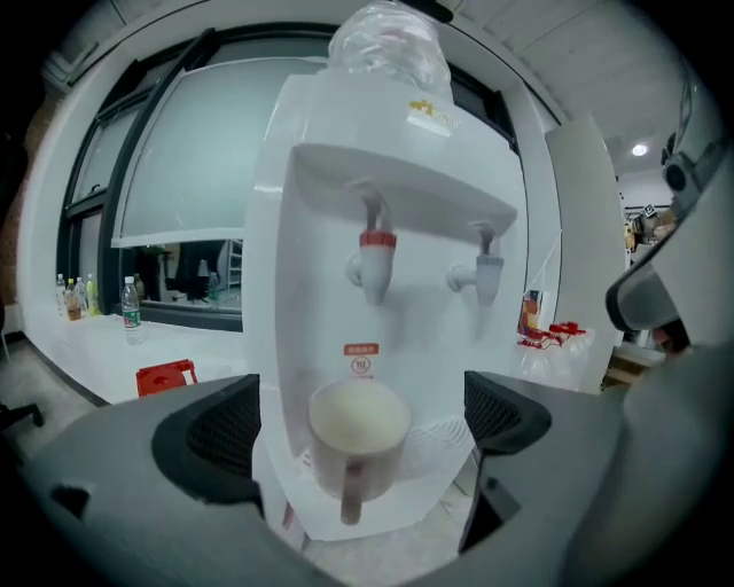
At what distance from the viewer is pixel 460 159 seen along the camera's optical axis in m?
0.124

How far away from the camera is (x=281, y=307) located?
0.114 meters

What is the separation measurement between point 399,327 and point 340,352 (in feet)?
0.197

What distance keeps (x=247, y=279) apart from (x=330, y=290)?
0.207 ft

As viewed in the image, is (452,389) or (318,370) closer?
(318,370)

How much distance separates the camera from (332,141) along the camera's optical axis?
99 millimetres

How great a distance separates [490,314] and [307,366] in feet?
0.689

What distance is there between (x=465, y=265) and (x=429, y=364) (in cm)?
11.4

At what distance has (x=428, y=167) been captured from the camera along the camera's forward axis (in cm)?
11.9

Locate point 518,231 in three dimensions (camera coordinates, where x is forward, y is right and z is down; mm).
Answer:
(159, 180, -74)

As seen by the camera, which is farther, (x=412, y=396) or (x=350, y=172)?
(x=412, y=396)

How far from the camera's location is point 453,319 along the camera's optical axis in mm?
177

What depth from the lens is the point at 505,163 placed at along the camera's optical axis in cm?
13.7

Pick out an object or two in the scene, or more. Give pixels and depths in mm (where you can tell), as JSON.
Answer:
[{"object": "cup", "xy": [357, 439]}, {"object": "red tap", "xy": [375, 260], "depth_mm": 105}, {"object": "water dispenser", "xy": [334, 185]}]

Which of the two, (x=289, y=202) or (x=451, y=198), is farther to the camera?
(x=451, y=198)

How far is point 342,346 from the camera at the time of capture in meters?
0.149

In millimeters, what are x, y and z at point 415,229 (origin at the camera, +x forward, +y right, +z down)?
(152, 45, -59)

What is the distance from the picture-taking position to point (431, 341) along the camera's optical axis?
0.569 ft
